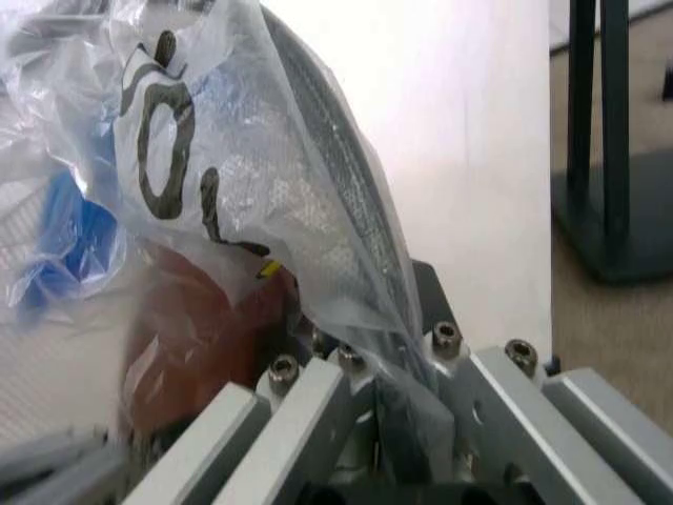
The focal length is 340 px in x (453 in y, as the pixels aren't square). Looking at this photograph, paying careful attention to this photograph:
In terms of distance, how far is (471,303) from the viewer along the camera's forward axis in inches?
20.65

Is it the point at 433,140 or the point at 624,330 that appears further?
the point at 624,330

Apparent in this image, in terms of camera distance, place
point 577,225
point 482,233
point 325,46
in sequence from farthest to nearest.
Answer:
point 577,225 → point 482,233 → point 325,46

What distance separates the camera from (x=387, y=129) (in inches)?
17.04

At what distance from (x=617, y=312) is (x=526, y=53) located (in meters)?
0.495

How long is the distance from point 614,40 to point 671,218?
0.316m

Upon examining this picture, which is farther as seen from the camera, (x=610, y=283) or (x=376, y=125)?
(x=610, y=283)

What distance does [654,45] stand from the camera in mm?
1649

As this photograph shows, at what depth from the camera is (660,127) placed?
3.776 feet

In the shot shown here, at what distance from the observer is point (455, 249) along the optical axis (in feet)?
1.622

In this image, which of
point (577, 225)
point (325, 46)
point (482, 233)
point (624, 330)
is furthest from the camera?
point (577, 225)

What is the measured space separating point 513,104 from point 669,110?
126.1cm

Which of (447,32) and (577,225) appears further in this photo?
(577,225)

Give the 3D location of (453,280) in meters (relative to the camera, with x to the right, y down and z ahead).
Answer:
(0.180, 0.028, 0.509)

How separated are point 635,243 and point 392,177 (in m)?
0.610

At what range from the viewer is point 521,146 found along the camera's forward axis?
0.464 m

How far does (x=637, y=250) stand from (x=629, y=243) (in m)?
0.024

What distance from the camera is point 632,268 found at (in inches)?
26.24

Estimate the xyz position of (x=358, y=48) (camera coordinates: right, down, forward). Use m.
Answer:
(0.029, -0.184, 0.402)

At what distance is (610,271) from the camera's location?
678 mm

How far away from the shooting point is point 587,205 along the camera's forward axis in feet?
2.740

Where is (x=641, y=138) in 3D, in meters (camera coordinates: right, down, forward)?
(1.040, -0.296, 1.134)

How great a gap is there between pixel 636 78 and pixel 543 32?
1.560 metres
